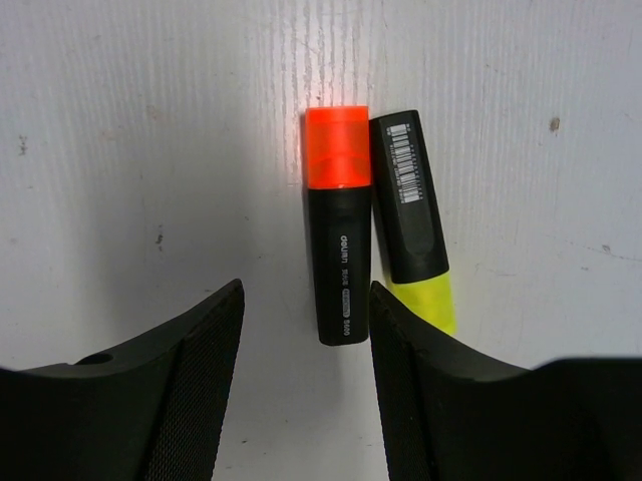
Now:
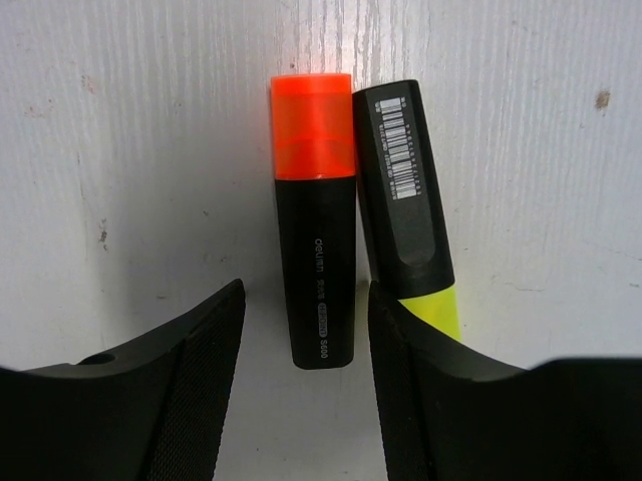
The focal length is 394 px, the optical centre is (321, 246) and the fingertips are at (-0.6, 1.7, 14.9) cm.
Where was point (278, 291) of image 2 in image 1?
[308, 280]
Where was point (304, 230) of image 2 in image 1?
[332, 230]
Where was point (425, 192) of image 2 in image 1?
[426, 197]
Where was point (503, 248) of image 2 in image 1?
[484, 241]
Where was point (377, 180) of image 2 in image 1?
[388, 188]
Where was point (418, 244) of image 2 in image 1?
[421, 238]
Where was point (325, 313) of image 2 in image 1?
[348, 297]
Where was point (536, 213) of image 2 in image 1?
[508, 213]
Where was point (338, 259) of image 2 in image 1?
[359, 252]
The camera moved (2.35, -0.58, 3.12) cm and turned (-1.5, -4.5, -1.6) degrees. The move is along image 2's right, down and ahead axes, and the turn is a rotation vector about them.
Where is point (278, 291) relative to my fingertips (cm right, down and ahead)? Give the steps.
Same point in image 1: (308, 280)
Lens distortion: small
Corrected for the turn = (308, 280) rotated by (1.5, 4.5, 1.6) degrees = (338, 270)
Shift in x = 338 - 278 = 60 px
Pixels from centre = 338 - 321 = 17 px
Depth = (focal length * move right - pixels from centre * move ahead) / shift = (394 * 2.35 - 17 * 3.12) / 60 = (925.9 - 53.04) / 60 = 872.86 / 60 = 14.5 cm
Right of the camera = (x - centre x) * depth / focal length = (278 - 321) * 14.5 / 394 = -1.6 cm
Down from the camera = (y - centre y) * depth / focal length = (291 - 246) * 14.5 / 394 = 1.7 cm
From the fingertips = (right, down, depth) - fingertips = (-1.6, 1.7, 14.5) - (-0.6, 1.7, 14.9) = (-1.0, 0.0, -0.4) cm
Between the fingers? yes
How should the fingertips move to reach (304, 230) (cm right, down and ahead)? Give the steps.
Same point in image 1: (332, 230)
Lens distortion: small
Corrected for the turn = (332, 230) rotated by (1.5, 4.5, 1.6) degrees = (364, 220)
Shift in x = 364 - 304 = 60 px
Pixels from centre = 364 - 321 = 43 px
Depth = (focal length * move right - pixels from centre * move ahead) / shift = (394 * 2.35 - 43 * 3.12) / 60 = (925.9 - 134.16) / 60 = 791.74 / 60 = 13.2 cm
Right of the camera = (x - centre x) * depth / focal length = (304 - 321) * 13.2 / 394 = -0.6 cm
Down from the camera = (y - centre y) * depth / focal length = (230 - 246) * 13.2 / 394 = -0.5 cm
From the fingertips = (right, down, depth) - fingertips = (-0.6, -0.5, 13.2) - (-0.6, 1.7, 14.9) = (0.0, -2.2, -1.7) cm
Between the fingers? no
